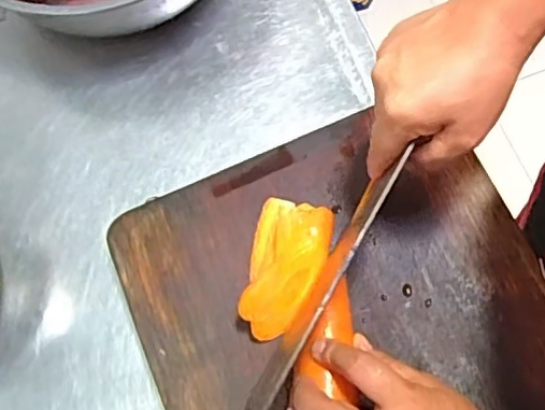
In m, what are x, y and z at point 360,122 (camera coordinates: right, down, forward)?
(0.071, -0.064, 0.484)

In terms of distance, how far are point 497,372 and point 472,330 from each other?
1.29 inches

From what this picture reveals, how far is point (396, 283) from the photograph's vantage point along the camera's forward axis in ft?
1.434

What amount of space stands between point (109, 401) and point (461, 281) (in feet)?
0.889

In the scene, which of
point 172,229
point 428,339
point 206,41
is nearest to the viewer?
point 428,339

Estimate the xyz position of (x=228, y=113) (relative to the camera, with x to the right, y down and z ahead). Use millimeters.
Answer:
(-34, -77, 544)

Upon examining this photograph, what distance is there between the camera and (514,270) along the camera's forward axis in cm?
42.7

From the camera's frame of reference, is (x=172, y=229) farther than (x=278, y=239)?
Yes

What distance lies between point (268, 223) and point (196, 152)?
0.115 m

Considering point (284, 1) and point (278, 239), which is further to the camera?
point (284, 1)

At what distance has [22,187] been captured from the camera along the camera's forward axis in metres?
0.547

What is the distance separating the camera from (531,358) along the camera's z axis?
403 mm

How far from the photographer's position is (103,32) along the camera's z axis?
56.0cm

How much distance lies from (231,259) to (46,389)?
168mm

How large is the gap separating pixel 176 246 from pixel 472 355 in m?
0.227

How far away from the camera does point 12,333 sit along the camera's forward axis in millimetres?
505

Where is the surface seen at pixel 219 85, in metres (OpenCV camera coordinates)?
(-0.042, -0.102, 0.555)

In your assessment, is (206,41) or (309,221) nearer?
(309,221)

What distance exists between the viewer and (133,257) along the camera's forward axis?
0.476 metres

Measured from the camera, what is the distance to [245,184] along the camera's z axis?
482mm

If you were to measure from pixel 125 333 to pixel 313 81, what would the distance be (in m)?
0.258

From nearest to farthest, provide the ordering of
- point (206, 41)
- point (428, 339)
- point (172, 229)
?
1. point (428, 339)
2. point (172, 229)
3. point (206, 41)

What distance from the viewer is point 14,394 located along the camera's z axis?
486 mm
